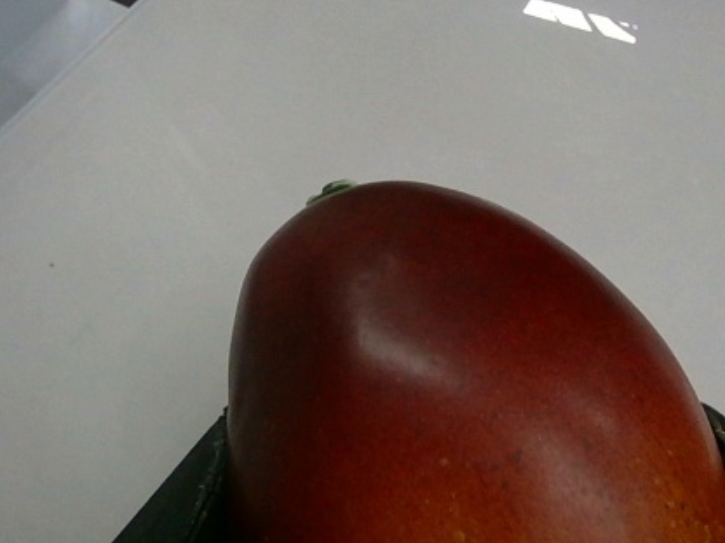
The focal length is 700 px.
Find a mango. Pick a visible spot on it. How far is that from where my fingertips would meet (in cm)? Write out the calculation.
Where the fingertips would meet: at (464, 425), depth ~ 10.0 cm
Mango: at (476, 444), depth ~ 6.8 cm
Ahead = object depth - fingertip depth = 6.8 - 10.0 = -3.2 cm
Right of the fingertips ~ -0.2 cm
Down from the fingertips ~ -0.5 cm
Straight-line distance = sqrt(ahead**2 + right**2 + down**2) = sqrt((-3.2)**2 + (-0.2)**2 + (-0.5)**2) = 3.2 cm
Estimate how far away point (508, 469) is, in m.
0.067
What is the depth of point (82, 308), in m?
0.196
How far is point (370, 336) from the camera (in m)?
0.075
